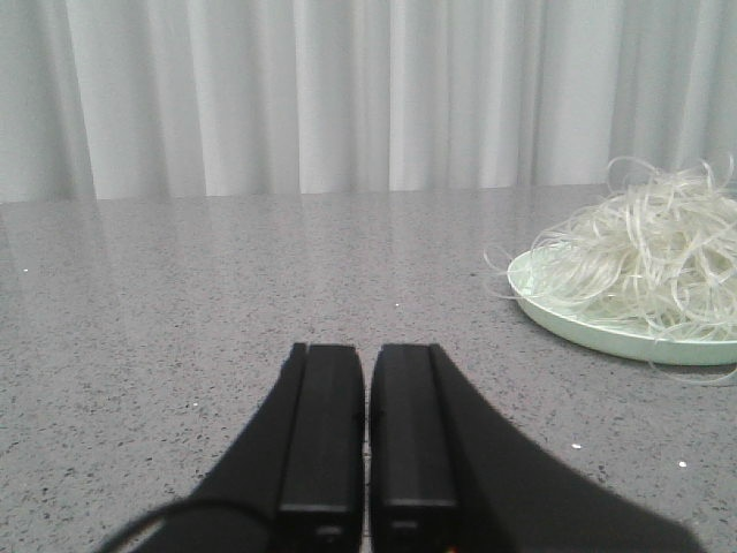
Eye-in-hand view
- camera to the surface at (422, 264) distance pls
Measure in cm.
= 50.3
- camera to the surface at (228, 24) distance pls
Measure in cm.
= 73.3
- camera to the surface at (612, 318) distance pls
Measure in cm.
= 34.9
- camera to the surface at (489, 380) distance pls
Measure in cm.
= 31.7
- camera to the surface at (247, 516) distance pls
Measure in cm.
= 6.6
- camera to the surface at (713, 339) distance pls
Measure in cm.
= 32.6
